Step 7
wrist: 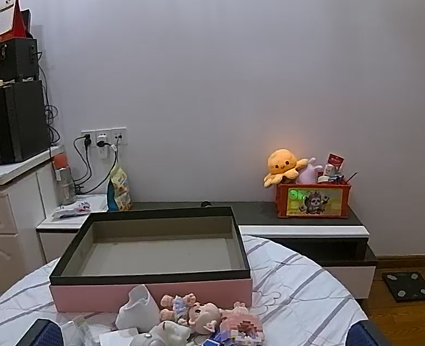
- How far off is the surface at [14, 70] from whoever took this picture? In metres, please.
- 1.31 meters.
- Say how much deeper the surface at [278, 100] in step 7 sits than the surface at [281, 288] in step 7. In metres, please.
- 1.10 meters.
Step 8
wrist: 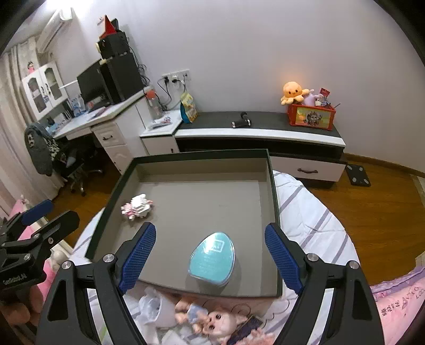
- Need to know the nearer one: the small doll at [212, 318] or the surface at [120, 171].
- The small doll at [212, 318].
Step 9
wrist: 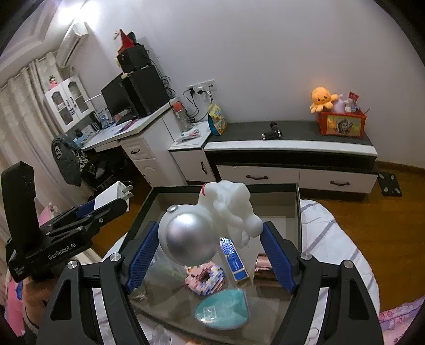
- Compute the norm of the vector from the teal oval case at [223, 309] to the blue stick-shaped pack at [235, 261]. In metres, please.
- 0.07 meters.
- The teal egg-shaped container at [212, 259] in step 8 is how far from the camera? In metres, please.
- 0.18 meters.
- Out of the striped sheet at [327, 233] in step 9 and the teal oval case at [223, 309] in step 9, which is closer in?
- The teal oval case.
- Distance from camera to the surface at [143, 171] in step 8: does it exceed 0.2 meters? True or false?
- True.
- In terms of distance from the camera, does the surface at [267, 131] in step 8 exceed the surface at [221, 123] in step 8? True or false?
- False.
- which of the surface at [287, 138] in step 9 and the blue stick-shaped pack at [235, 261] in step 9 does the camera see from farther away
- The surface at [287, 138] in step 9.
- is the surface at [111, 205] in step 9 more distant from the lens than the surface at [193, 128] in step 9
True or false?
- False.
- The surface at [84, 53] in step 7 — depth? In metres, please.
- 1.56 meters.
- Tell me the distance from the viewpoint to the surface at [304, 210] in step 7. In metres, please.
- 1.47 meters.
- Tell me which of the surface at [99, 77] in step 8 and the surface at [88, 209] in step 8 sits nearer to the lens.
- The surface at [99, 77] in step 8.
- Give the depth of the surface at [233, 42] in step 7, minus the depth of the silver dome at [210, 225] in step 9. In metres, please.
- 1.42 meters.
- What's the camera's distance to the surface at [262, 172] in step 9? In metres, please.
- 1.06 meters.
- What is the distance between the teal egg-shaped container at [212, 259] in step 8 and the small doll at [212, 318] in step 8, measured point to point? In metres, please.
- 0.08 meters.
